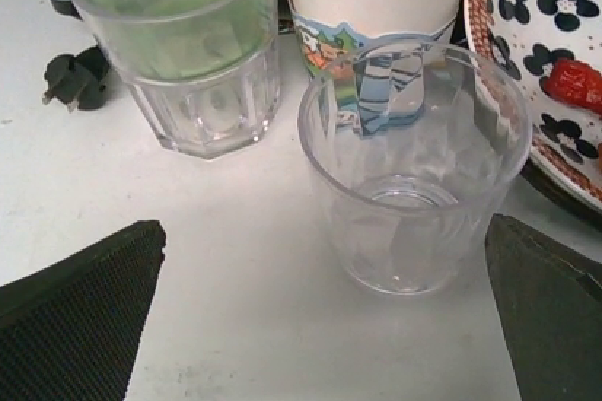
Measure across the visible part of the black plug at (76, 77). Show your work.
Physical size ~ 3.1 cm
Edge pixels: (44, 76), (103, 79)
Apparent size = sqrt((103 - 44)**2 + (79 - 76)**2) = 59 px
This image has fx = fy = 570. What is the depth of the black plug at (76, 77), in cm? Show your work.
Depth = focal length * physical size / apparent size = 570 * 3.1 / 59 = 29.9 cm
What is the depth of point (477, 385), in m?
0.201
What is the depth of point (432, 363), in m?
0.207
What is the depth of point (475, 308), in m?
0.219
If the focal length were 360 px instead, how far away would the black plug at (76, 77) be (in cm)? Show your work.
Depth = focal length * physical size / apparent size = 360 * 3.1 / 59 = 18.9 cm
